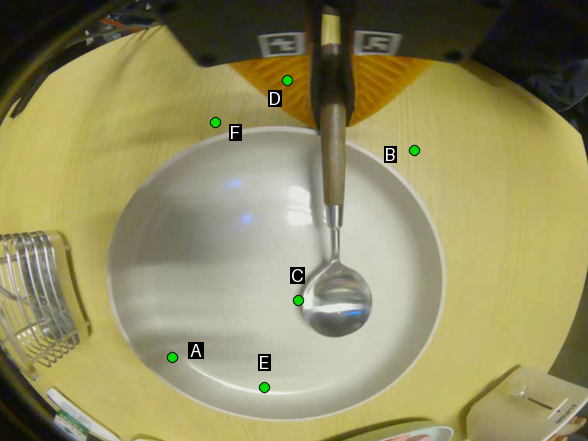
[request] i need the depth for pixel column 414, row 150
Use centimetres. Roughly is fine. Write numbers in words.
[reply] seventeen centimetres
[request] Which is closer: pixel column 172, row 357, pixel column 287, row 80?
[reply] pixel column 287, row 80
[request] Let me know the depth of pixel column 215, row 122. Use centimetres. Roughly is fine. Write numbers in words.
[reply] fifteen centimetres
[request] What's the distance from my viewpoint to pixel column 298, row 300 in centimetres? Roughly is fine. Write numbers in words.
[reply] sixteen centimetres
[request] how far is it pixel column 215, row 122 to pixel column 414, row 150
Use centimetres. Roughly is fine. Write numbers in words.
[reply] fourteen centimetres
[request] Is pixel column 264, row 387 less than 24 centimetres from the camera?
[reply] yes
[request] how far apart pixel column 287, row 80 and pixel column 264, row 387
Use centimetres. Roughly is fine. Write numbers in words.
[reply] twenty-two centimetres
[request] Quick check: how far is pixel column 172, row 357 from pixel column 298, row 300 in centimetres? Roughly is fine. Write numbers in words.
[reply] ten centimetres
